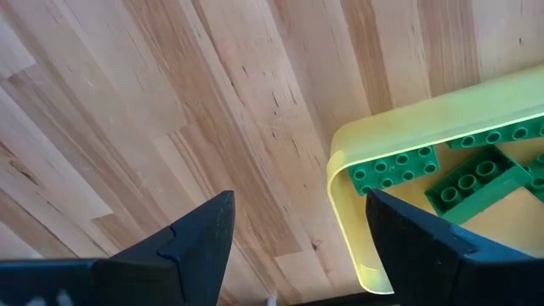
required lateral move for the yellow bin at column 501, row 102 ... right
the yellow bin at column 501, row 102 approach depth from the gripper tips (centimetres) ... 6.4
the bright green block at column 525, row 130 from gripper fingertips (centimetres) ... 17.5
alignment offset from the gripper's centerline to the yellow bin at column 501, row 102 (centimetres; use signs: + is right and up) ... 12.0, 2.8
